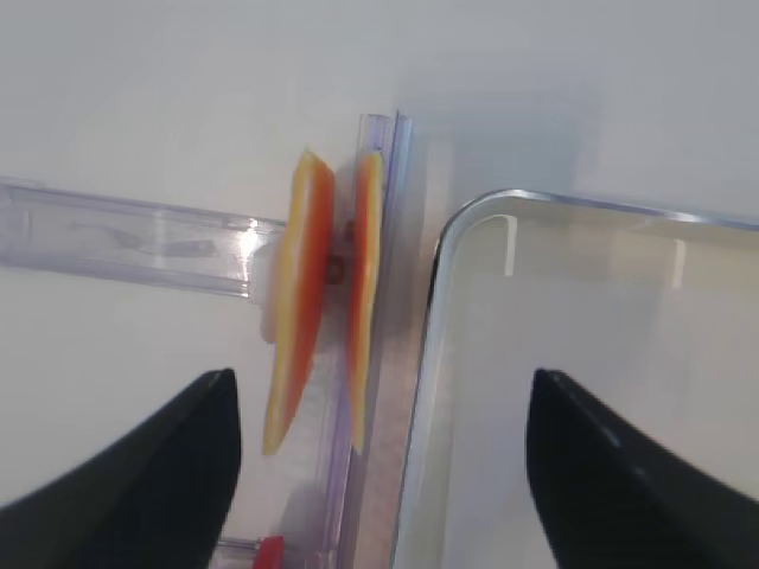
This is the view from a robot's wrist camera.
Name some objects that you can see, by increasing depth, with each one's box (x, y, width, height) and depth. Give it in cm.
- orange wedge toy: [263, 152, 71, 303]; 15.5 cm
- orange wedge toy: [347, 153, 37, 300]; 16.4 cm
- clear plastic tray: [0, 115, 410, 453]; 25.3 cm
- clear plastic tray: [393, 191, 366, 378]; 25.9 cm

